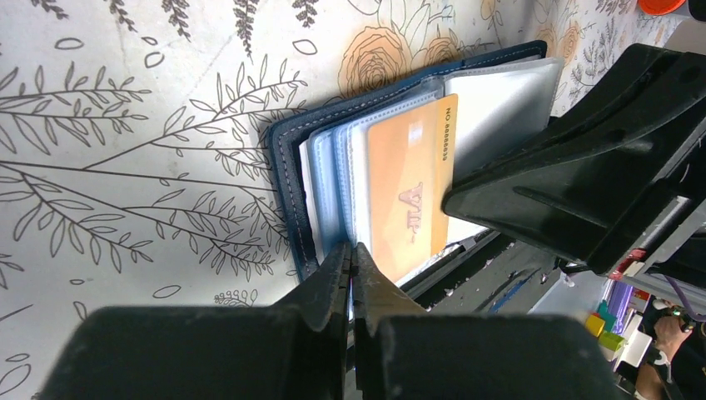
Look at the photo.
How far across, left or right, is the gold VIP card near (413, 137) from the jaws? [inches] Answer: 1 to the right
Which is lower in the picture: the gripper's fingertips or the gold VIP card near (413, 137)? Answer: the gripper's fingertips
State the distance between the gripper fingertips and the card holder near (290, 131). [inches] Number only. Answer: 2
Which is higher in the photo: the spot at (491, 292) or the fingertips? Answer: the fingertips
